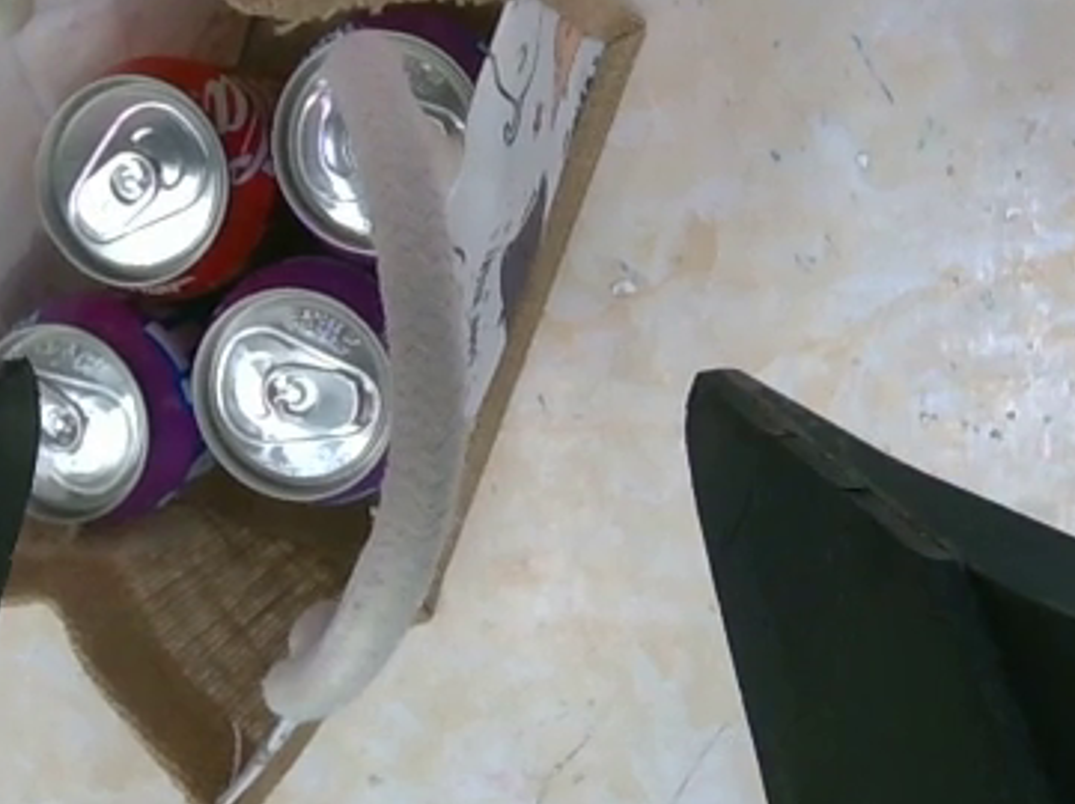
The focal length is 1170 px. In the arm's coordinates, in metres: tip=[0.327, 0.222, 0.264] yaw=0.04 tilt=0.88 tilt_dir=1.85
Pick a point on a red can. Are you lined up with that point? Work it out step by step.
Red can: pixel (159, 189)
Spot straight below the gripper: (377, 387)
Offset right in the picture ≈ -0.092 m
Offset up in the picture ≈ 0.029 m
Picture right, in the arm's axes = (cos(yaw), sin(yaw)) = (cos(0.04), sin(0.04)) = (0.999, 0.040)
Picture up, in the arm's axes = (-sin(yaw), cos(yaw)) = (-0.040, 0.999)
Move = offset right × picture right + offset up × picture up = -0.092 × (0.999, 0.040) + 0.029 × (-0.040, 0.999) = (-0.093, 0.025) m
New position = tip + move = (0.327, 0.222) + (-0.093, 0.025) = (0.234, 0.247) m
Length of the move = √((-0.093)² + 0.025²) = 0.096 m
Lined up (within 0.02 m)? 0.096 ≥ 0.02, so no
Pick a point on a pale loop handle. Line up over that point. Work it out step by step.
Pale loop handle: pixel (343, 641)
Spot straight below the gripper: (377, 387)
Offset right in the picture ≈ -0.010 m
Offset up in the picture ≈ -0.041 m
Picture right, in the arm's axes = (cos(yaw), sin(yaw)) = (cos(0.04), sin(0.04)) = (0.999, 0.040)
Picture up, in the arm's axes = (-sin(yaw), cos(yaw)) = (-0.040, 0.999)
Move = offset right × picture right + offset up × picture up = -0.010 × (0.999, 0.040) + (-0.041) × (-0.040, 0.999) = (-0.008, -0.041) m
New position = tip + move = (0.327, 0.222) + (-0.008, -0.041) = (0.319, 0.181) m
Length of the move = √((-0.008)² + (-0.041)²) = 0.042 m
Lined up already (within 0.02 m)? 0.042 ≥ 0.02, so no
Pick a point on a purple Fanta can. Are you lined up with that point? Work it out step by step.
Purple Fanta can: pixel (442, 49)
Spot straight below the gripper: (377, 387)
Offset right in the picture ≈ -0.021 m, ignoring height (the point only appears right of the landing spot because of the viewpoint)
Offset up in the picture ≈ 0.063 m
Picture right, in the arm's axes = (cos(yaw), sin(yaw)) = (cos(0.04), sin(0.04)) = (0.999, 0.040)
Picture up, in the arm's axes = (-sin(yaw), cos(yaw)) = (-0.040, 0.999)
Move = offset right × picture right + offset up × picture up = -0.021 × (0.999, 0.040) + 0.063 × (-0.040, 0.999) = (-0.023, 0.062) m
New position = tip + move = (0.327, 0.222) + (-0.023, 0.062) = (0.304, 0.284) m
Length of the move = √((-0.023)² + 0.062²) = 0.066 m
Lined up (within 0.02 m)? 0.066 ≥ 0.02, so no
